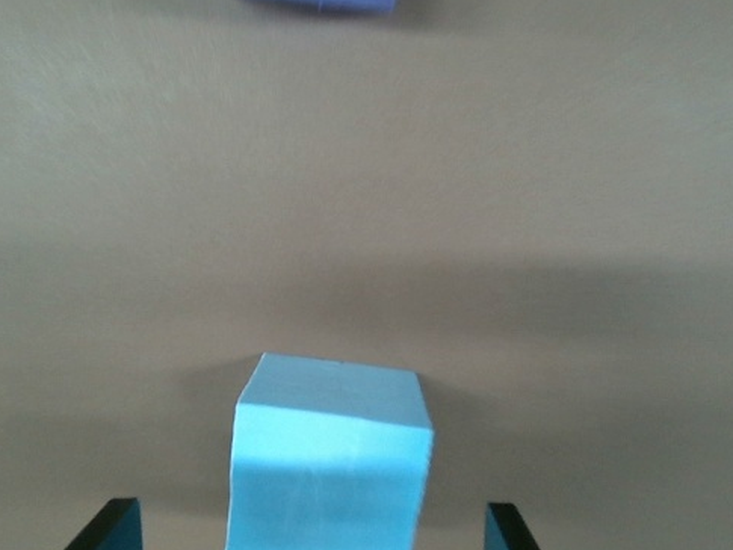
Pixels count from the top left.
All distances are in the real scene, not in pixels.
| spatial distance pixel <293, 304> to pixel <46, 473> | 0.129 meters |
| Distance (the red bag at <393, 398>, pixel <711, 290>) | Not in this picture |
| pixel <151, 322> camera depth | 0.231 meters |
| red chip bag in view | False |
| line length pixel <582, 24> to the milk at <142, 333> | Not in frame |
